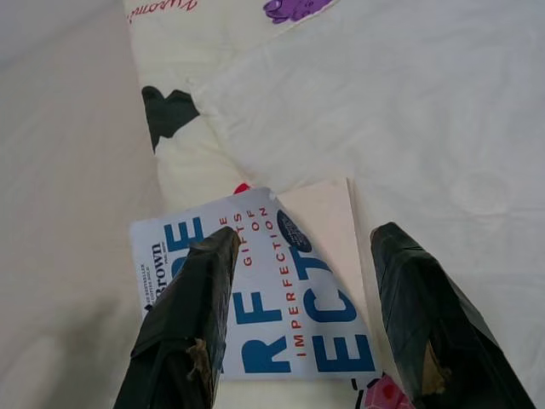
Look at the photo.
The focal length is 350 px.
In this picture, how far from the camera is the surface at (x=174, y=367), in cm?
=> 6.2 centimetres or so.
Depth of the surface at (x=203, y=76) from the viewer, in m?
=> 0.354 metres, roughly.
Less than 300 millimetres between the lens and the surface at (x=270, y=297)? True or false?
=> true
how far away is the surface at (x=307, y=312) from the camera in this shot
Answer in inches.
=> Maybe 9.5 inches.
